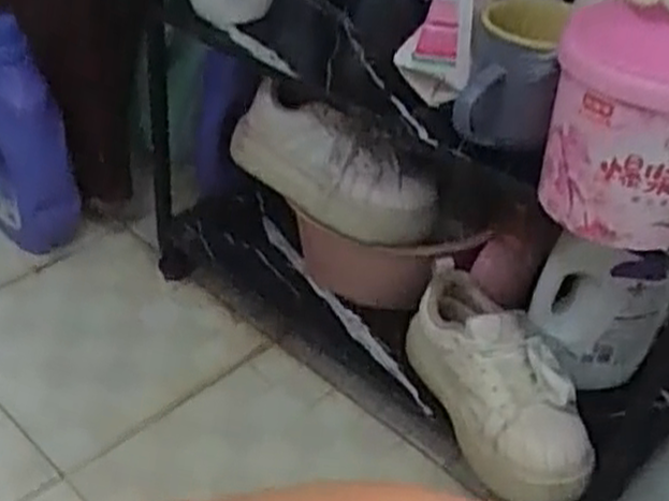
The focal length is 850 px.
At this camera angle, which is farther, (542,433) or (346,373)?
(346,373)

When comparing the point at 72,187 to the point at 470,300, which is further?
the point at 72,187

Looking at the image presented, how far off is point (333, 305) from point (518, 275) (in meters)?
0.20

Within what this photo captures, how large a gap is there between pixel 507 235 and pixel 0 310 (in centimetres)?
61.4

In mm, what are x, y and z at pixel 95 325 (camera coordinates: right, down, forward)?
(-283, 89, 973)

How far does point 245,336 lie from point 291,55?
385mm

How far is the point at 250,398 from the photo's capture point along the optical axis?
0.94m

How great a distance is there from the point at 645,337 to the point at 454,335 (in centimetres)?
17.6

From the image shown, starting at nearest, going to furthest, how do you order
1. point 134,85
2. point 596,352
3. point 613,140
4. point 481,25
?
point 613,140, point 481,25, point 596,352, point 134,85

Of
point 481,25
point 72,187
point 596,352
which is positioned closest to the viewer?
point 481,25

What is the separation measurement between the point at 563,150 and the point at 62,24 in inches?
25.79

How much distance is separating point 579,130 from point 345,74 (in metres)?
0.23

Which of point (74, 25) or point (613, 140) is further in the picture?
point (74, 25)

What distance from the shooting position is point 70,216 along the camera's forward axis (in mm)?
1062

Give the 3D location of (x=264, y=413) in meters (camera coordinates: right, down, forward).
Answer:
(-0.077, 0.178, 0.914)

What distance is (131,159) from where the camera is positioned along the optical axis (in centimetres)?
102.6

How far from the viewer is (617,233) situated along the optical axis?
0.60m

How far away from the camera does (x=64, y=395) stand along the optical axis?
88.7 centimetres

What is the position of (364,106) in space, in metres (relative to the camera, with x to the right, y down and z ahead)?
(0.025, -0.128, 0.773)

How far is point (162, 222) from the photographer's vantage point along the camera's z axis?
3.456ft

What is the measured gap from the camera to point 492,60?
62.4 centimetres

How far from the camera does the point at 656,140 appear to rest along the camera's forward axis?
0.55 metres

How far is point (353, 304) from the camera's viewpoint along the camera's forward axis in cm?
97.1
